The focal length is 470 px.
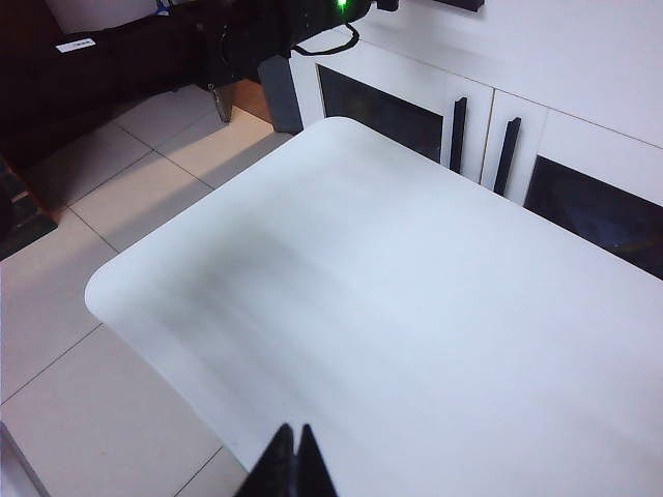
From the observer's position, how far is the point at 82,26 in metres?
2.046

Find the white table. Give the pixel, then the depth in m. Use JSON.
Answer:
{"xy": [413, 311], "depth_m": 0.525}

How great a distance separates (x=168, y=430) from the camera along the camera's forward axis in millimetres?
1274

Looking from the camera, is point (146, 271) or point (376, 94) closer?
point (146, 271)

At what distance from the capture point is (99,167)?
199.2 centimetres

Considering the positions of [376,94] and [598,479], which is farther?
[376,94]

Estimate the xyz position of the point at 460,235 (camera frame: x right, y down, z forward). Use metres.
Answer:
(0.153, -0.014, 0.584)

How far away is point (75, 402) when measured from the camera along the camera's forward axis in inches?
53.32

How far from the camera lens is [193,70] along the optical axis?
0.414 meters

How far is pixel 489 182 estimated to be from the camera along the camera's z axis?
2.230 feet

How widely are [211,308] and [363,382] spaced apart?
0.202 metres

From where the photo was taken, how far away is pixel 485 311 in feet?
1.692

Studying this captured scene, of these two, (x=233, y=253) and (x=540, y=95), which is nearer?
(x=540, y=95)

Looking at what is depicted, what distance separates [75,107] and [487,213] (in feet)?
1.521

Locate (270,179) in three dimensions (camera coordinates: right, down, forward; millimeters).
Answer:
(-97, -98, 687)

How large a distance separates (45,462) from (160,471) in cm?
33.2

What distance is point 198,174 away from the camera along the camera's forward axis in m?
1.892

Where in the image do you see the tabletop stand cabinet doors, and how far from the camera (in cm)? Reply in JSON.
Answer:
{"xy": [581, 196], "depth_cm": 58.6}

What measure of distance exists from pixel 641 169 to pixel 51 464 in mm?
1476
